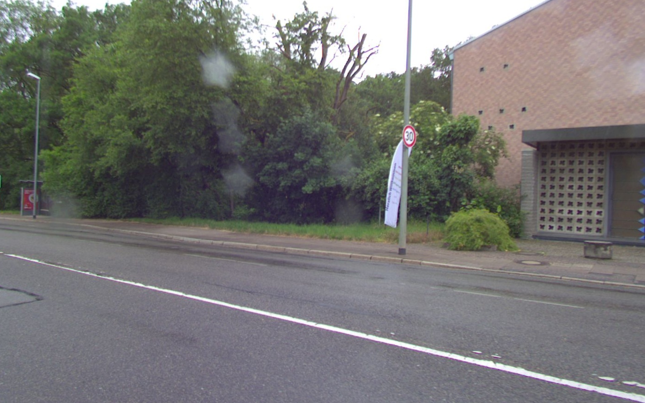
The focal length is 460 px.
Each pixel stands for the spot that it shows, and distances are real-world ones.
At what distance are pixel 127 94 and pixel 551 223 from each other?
22955mm

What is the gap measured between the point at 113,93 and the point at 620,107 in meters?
28.1

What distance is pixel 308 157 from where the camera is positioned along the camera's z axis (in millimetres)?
20110

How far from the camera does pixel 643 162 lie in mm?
17096

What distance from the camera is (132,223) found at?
2850 cm

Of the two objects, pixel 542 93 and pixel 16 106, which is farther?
pixel 16 106

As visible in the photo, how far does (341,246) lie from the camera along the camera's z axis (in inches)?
605

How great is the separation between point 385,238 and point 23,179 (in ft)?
131

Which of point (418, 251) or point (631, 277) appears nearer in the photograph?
point (631, 277)

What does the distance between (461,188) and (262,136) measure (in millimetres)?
9591

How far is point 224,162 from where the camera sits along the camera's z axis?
2253 centimetres

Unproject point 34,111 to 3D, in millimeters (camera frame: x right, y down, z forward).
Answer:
(-25439, -7723, 38292)

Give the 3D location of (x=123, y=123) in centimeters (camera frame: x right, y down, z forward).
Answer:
(-1111, -422, 2468)

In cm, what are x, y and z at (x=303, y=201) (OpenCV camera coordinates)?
(-91, -2, 2101)

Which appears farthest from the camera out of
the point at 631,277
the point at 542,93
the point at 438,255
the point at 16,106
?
the point at 16,106

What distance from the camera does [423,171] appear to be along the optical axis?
724 inches

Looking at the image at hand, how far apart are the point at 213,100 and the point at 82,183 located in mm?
17205

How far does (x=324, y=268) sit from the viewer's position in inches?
422

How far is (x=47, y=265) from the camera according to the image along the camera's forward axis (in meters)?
9.50

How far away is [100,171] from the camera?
28008mm

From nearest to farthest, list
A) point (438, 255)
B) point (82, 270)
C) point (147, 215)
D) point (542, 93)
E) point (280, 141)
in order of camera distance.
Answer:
point (82, 270) → point (438, 255) → point (280, 141) → point (542, 93) → point (147, 215)

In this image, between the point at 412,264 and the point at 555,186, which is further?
the point at 555,186

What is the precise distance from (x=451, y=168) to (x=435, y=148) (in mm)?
2673
